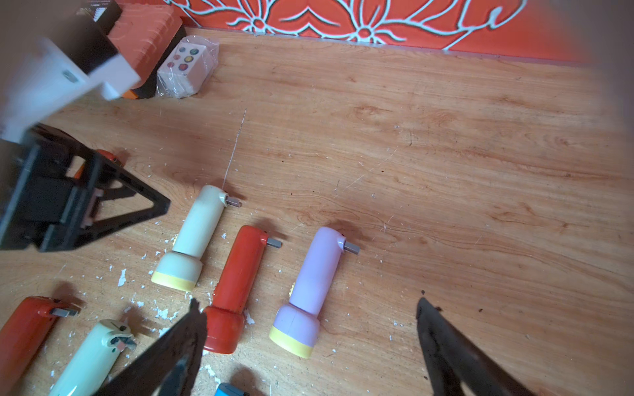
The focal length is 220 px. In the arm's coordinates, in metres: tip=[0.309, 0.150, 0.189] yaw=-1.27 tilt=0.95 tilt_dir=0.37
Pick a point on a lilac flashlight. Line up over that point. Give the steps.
Lilac flashlight: pixel (294, 333)
Where the gripper would land: (324, 318)
Gap right in the picture ≈ -0.028 m
Gap up in the picture ≈ -0.012 m
Picture right, in the arm's axes = (cos(yaw), sin(yaw)) = (cos(-1.27), sin(-1.27)) = (0.296, -0.955)
Picture up, in the arm's axes = (-sin(yaw), cos(yaw)) = (0.955, 0.296)
Move = gap right × picture right + gap up × picture up = -0.028 × (0.296, -0.955) + (-0.012) × (0.955, 0.296) = (-0.020, 0.023) m
New position = tip + move = (0.309, 0.150) + (-0.020, 0.023) = (0.289, 0.173) m
Distance to move = √((-0.020)² + 0.023²) = 0.030 m
Lined up already (within 0.02 m)? 0.030 ≥ 0.02, so no
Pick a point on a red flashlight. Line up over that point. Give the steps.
Red flashlight: pixel (225, 311)
Where the gripper would land: (324, 318)
Gap right in the picture ≈ -0.102 m
Gap up in the picture ≈ 0.004 m
Picture right, in the arm's axes = (cos(yaw), sin(yaw)) = (cos(-1.27), sin(-1.27)) = (0.296, -0.955)
Picture up, in the arm's axes = (-sin(yaw), cos(yaw)) = (0.955, 0.296)
Move = gap right × picture right + gap up × picture up = -0.102 × (0.296, -0.955) + 0.004 × (0.955, 0.296) = (-0.026, 0.099) m
New position = tip + move = (0.309, 0.150) + (-0.026, 0.099) = (0.283, 0.249) m
Distance to move = √((-0.026)² + 0.099²) = 0.102 m
Lined up already (within 0.02 m)? 0.102 ≥ 0.02, so no
